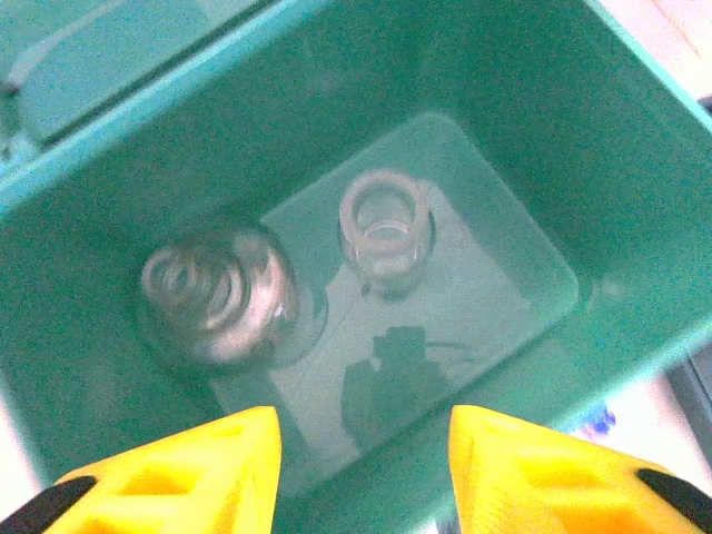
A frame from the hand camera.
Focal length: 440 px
[request] If I'm looking through this camera, how far away is the point at (639,313)?
a) 1.04 m
b) 0.16 m
c) 0.55 m
d) 0.30 m
[reply] b
[request] Checking: how far is the smooth teal plastic box at (534,100) from my camera right now?
a) 0.34 m
b) 0.18 m
[reply] b
[request] Quick one: depth of the point at (590,197)?
a) 0.19 m
b) 0.28 m
[reply] a
[request] checking depth order, the point at (465,504) or the point at (624,253) nearer the camera?
a) the point at (624,253)
b) the point at (465,504)
[reply] b
[request] How far from the camera would you say the point at (392,65) is?
a) 0.14 m
b) 0.21 m
c) 0.32 m
[reply] b
